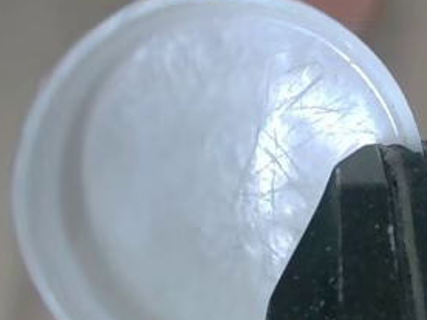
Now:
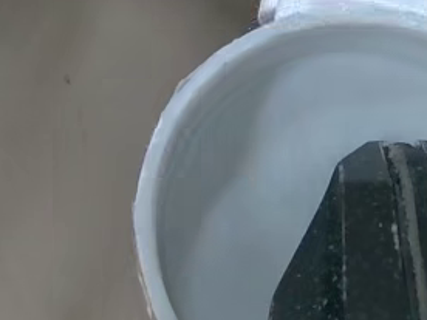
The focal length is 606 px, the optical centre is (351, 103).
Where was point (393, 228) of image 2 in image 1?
on the gripper
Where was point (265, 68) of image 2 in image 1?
moved
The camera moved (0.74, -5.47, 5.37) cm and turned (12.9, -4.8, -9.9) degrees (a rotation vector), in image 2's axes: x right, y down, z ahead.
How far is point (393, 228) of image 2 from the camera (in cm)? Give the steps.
In image 1: it moves with the camera, so can't triangulate
Depth ≈ 6.7 cm
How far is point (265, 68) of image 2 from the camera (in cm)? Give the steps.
In image 1: it moved, so can't triangulate
Depth ≈ 10.0 cm
